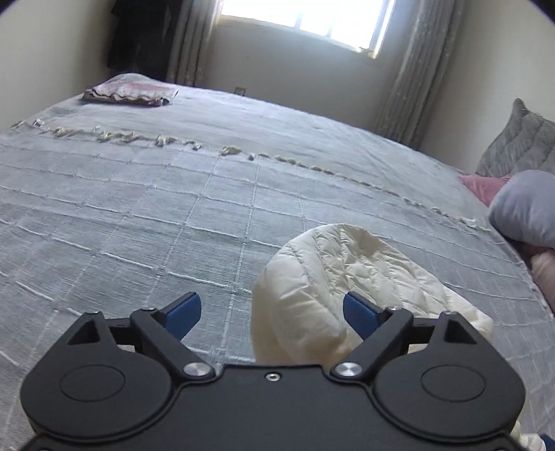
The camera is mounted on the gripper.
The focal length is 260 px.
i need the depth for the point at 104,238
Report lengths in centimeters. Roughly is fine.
Approx. 23 cm
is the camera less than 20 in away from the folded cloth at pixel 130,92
No
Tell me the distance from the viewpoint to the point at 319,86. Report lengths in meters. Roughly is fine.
Approx. 1.80 m
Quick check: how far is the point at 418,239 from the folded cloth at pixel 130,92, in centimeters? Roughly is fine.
Approx. 90 cm
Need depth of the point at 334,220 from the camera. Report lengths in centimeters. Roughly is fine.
Approx. 37 cm
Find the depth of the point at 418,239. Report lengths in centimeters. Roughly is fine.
Approx. 40 cm
